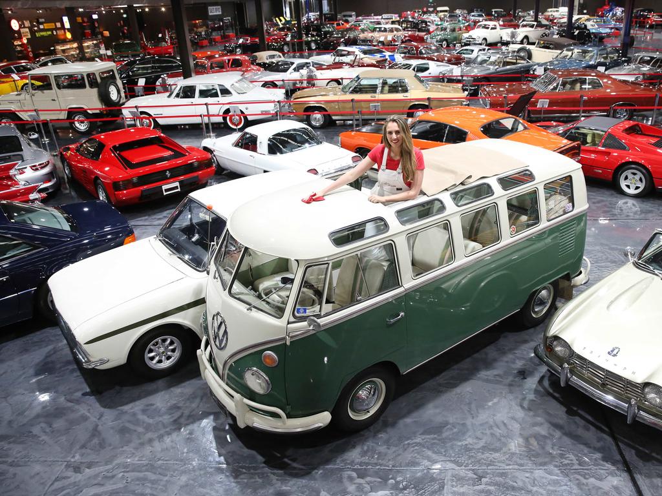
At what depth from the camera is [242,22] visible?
153 ft

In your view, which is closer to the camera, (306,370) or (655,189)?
(306,370)

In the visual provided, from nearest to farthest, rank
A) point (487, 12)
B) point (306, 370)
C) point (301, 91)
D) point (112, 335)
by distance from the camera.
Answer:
point (306, 370) < point (112, 335) < point (301, 91) < point (487, 12)

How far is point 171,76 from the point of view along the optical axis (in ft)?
69.2

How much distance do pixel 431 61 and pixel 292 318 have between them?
19523mm

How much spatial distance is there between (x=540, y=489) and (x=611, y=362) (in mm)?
1193

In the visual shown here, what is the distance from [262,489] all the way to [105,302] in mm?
2405

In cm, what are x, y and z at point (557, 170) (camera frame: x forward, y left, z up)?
(548, -242, 83)

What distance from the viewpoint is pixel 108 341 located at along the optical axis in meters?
4.92

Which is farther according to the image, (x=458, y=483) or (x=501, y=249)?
(x=501, y=249)

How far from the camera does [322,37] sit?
38.0 metres

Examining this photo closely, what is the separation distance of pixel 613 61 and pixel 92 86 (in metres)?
18.7

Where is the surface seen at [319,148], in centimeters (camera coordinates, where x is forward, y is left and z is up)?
(991, 23, 192)

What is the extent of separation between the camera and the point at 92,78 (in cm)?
1528

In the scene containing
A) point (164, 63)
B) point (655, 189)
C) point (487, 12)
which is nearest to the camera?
point (655, 189)

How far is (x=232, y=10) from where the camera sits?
48.3 meters

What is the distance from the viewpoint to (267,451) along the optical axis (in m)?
4.49

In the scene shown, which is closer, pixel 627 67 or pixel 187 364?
pixel 187 364

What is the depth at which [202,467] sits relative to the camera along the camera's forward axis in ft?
14.3

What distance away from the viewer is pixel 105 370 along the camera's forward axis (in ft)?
18.5

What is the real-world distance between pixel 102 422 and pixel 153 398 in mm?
501

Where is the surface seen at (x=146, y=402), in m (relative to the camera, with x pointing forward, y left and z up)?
(5.13, 1.85, -1.55)

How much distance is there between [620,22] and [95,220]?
1794 inches
